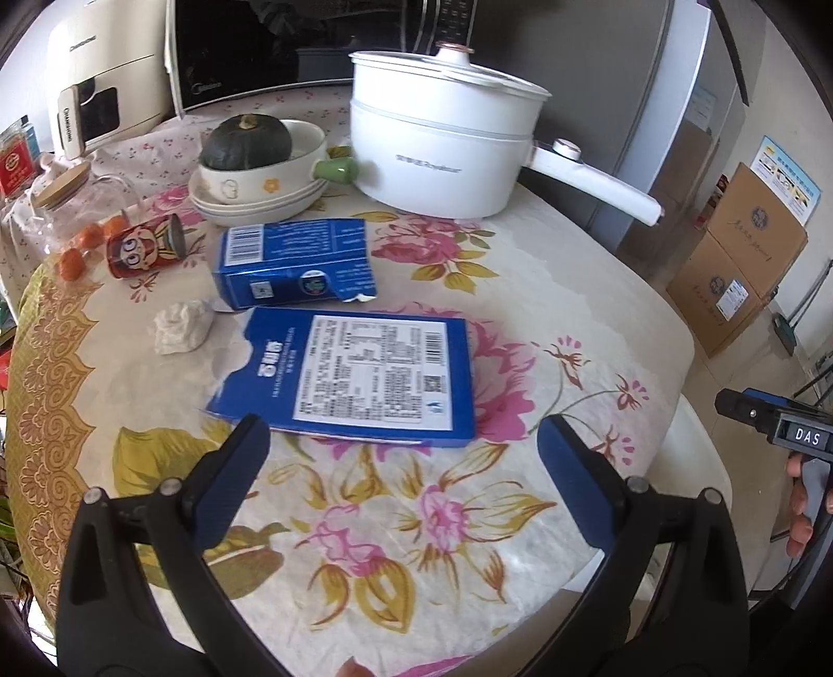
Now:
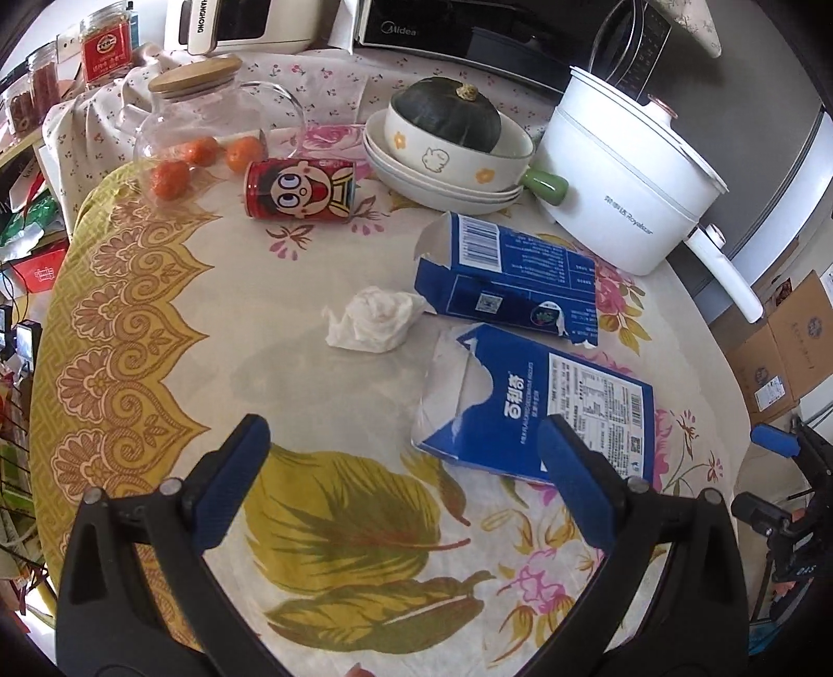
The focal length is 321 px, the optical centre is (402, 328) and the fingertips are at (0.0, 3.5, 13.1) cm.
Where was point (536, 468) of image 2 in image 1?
[289, 417]
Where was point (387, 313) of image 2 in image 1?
[174, 319]
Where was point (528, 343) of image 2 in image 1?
[296, 312]
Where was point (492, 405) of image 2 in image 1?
[249, 369]
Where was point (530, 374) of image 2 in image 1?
[290, 337]
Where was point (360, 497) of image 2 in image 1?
[175, 458]
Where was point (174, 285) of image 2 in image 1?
[77, 340]
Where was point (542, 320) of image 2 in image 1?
[315, 289]
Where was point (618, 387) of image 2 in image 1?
[405, 329]
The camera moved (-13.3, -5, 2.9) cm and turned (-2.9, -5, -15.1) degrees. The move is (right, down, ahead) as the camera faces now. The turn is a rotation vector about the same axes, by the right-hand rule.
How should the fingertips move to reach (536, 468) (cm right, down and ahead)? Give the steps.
In image 1: (289, 417)
Lens distortion: too large to triangulate
Estimated depth ≈ 15.2 cm
Right of the camera ≈ 7.3 cm
Down from the camera ≈ 7.7 cm
From the fingertips = (right, down, depth) − fingertips = (7.3, 7.7, 15.2) − (0.0, 3.5, 13.1) = (7.3, 4.2, 2.1) cm
Between the fingers? no
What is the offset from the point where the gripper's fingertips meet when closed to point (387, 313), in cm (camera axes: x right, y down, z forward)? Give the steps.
In image 1: (174, 319)
Lens distortion: too large to triangulate
Estimated depth ≈ 17.6 cm
Right of the camera = (x − centre x) × depth / focal length = (387 − 402) × 17.6 / 321 = -0.8 cm
Down from the camera = (y − centre y) × depth / focal length = (313 − 328) × 17.6 / 321 = -0.8 cm
From the fingertips = (right, down, depth) − fingertips = (-0.8, -0.8, 17.6) − (0.0, 3.5, 13.1) = (-0.8, -4.3, 4.5) cm
Between the fingers? no
